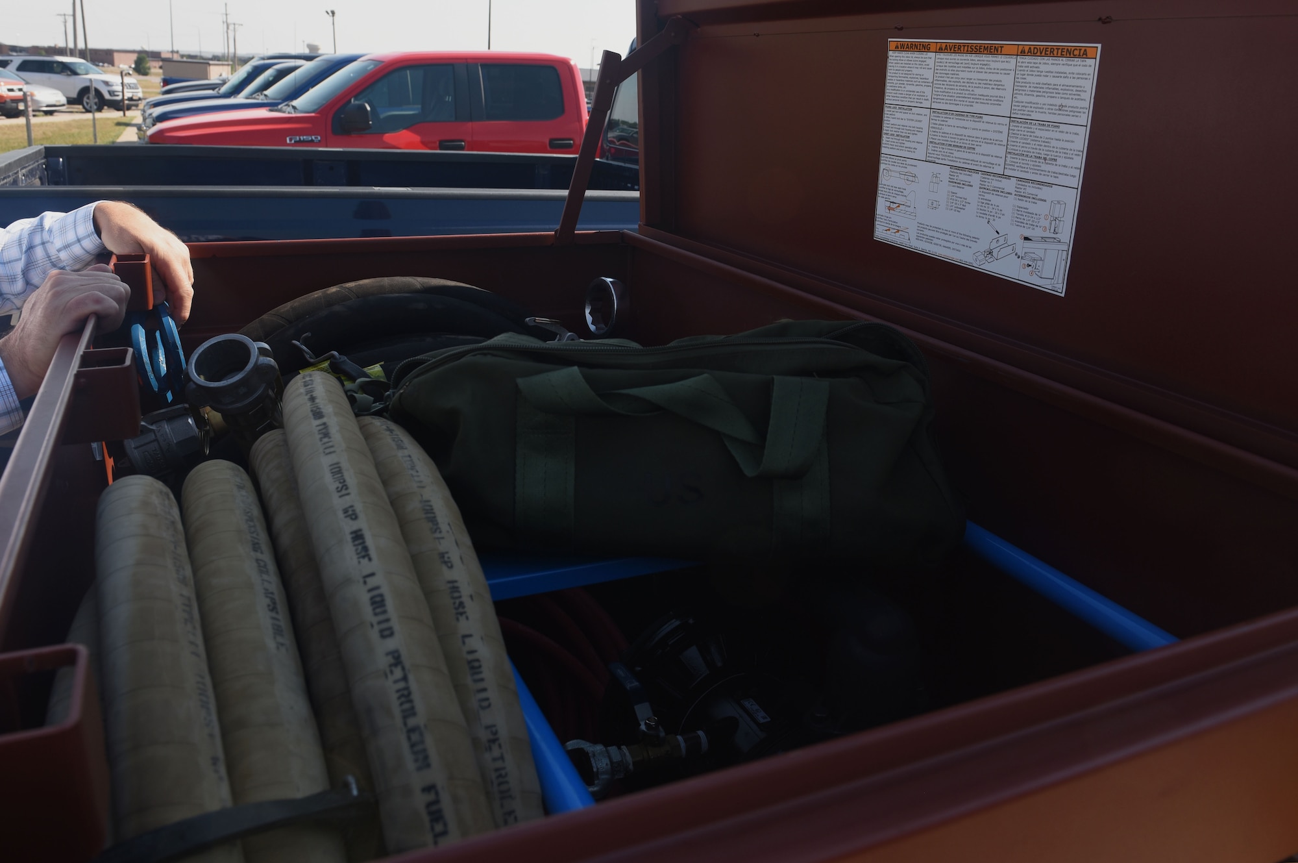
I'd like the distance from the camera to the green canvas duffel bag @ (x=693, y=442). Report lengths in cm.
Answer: Estimated at 163.4 centimeters.
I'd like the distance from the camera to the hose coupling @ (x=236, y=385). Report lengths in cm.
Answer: Estimated at 171.4 centimeters.
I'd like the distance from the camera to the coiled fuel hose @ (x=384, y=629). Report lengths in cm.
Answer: Estimated at 124.3 centimeters.
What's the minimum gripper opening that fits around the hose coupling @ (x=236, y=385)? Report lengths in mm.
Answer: Roughly 126 millimeters.
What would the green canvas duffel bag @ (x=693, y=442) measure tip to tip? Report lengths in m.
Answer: About 0.693 meters.
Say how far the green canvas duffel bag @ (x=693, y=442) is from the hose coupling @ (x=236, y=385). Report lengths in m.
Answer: Somewhere around 0.616 meters.
